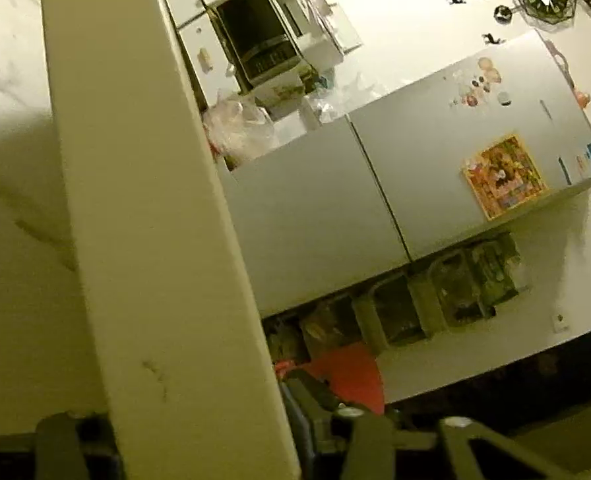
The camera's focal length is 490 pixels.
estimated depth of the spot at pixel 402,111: 1509 mm
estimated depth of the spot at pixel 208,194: 106 mm
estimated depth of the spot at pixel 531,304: 1723 mm
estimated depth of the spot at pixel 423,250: 1421 mm
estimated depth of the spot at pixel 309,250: 1570 mm
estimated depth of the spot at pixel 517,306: 1733 mm
